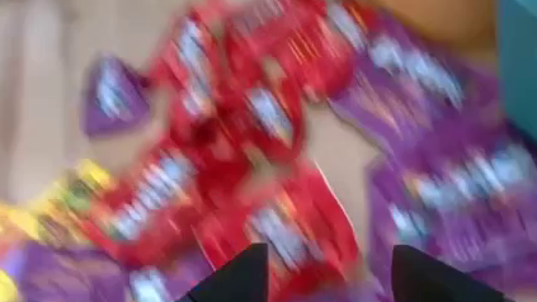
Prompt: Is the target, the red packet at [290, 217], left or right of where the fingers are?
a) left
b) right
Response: a

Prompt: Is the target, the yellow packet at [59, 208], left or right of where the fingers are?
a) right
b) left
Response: b

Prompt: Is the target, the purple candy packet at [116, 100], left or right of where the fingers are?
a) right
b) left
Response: b

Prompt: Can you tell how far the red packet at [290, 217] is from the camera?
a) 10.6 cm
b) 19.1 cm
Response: b

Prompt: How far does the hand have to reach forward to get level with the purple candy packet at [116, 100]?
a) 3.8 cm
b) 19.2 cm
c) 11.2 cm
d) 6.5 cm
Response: b

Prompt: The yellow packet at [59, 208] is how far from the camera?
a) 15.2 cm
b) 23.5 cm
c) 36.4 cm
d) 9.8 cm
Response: b

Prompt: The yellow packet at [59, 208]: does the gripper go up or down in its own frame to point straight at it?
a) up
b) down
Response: b

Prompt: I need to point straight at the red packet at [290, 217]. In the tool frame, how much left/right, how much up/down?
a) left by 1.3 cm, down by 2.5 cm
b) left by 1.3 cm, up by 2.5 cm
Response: a

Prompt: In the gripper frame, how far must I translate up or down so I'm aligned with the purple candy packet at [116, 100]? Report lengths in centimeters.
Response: up by 1.1 cm

